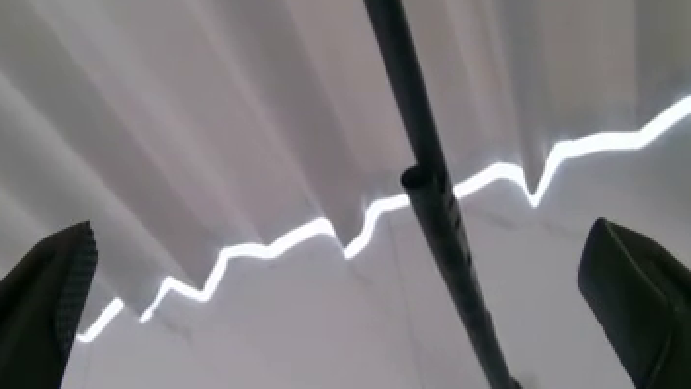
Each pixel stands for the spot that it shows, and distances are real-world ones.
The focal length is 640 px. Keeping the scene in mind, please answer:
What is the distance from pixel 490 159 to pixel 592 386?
51.7 cm

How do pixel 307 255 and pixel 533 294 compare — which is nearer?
pixel 533 294

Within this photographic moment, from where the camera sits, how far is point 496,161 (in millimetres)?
1392

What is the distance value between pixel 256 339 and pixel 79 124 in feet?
1.914

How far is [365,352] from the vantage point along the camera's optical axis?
4.121 feet

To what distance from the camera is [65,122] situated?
1163mm

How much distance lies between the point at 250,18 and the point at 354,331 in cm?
64.3

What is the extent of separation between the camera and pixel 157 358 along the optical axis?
141.4 centimetres

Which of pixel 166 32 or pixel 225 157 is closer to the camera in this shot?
pixel 166 32

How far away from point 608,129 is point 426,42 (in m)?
0.466

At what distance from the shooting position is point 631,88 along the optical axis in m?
1.311

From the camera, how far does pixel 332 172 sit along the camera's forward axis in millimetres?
1357

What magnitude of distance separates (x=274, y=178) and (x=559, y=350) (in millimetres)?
654

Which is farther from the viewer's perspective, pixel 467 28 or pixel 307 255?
pixel 307 255

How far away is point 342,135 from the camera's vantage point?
1320mm

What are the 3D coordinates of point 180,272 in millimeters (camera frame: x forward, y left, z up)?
(1460, 394, -187)

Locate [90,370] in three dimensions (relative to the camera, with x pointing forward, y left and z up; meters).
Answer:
(1.455, 0.625, -0.430)

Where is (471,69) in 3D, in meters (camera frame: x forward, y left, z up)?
(1.237, -0.232, 0.230)

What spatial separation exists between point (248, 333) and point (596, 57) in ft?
2.937

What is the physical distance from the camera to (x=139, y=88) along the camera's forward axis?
3.797 ft

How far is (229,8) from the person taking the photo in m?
1.079
